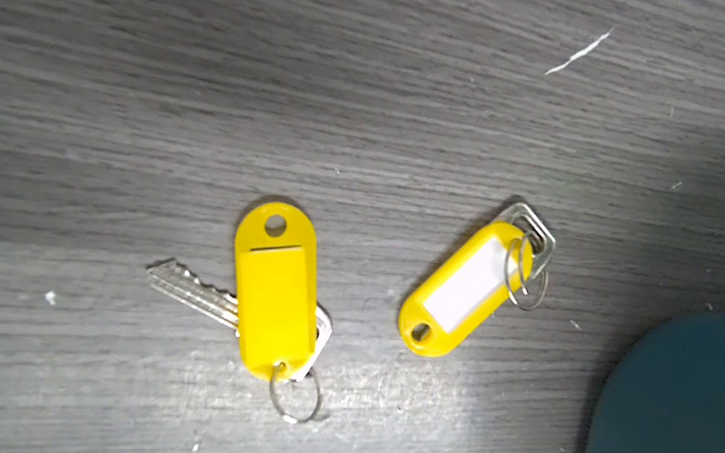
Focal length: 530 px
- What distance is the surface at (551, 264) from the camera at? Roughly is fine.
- 0.18 metres
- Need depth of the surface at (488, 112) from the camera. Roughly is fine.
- 0.16 metres
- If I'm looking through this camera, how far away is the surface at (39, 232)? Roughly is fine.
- 0.13 metres
